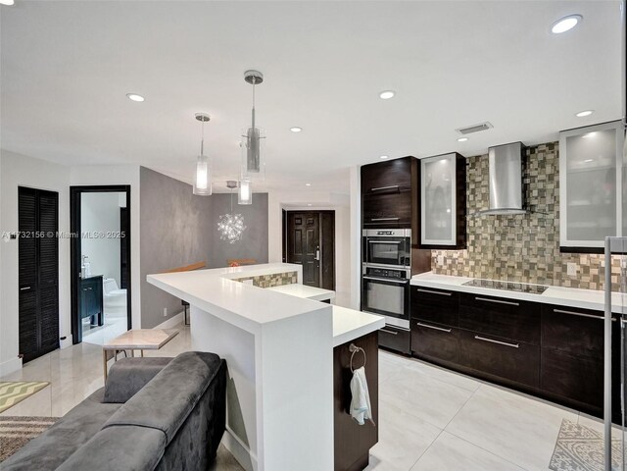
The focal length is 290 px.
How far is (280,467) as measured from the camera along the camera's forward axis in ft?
4.25

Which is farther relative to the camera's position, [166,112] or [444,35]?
[166,112]

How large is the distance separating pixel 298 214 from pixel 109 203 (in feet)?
13.4

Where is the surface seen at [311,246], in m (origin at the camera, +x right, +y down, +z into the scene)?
(-0.06, 0.29, 7.61)

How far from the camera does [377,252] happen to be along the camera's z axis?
397 cm

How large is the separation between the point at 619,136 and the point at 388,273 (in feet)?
8.05

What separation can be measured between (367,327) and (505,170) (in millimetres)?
2562

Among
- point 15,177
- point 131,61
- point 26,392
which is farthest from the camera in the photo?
point 15,177

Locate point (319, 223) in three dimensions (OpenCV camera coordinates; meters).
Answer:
(0.17, -0.32, 7.57)

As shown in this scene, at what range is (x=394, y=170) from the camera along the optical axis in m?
3.82

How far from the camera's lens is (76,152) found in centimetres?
348

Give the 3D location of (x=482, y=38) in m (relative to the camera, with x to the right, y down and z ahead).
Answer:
(0.84, -0.98, 1.45)

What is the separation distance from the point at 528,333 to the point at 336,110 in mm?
2731

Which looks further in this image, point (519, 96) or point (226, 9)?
point (519, 96)

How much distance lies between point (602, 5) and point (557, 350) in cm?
263

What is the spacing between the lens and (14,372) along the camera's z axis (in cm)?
334

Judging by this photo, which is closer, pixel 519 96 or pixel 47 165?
pixel 519 96

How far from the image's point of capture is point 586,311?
248cm

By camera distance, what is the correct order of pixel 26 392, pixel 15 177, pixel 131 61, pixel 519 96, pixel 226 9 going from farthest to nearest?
pixel 15 177 → pixel 26 392 → pixel 519 96 → pixel 131 61 → pixel 226 9

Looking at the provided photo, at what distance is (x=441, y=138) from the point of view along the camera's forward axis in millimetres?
2979

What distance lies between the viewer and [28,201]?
367cm

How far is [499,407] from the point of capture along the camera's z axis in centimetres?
262

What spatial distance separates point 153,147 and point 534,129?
390cm
